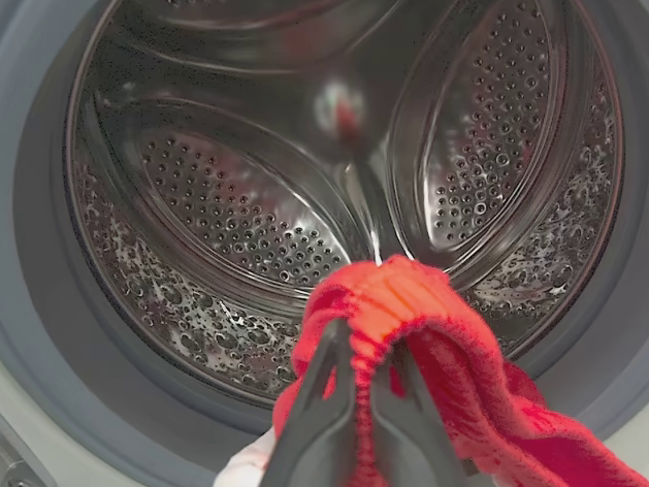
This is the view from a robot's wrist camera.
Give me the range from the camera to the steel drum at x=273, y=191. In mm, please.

513

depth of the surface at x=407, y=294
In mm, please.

93

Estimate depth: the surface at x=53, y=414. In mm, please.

230

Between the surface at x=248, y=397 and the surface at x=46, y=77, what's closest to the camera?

surface at x=46, y=77

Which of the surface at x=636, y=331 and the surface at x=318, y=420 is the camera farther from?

surface at x=636, y=331

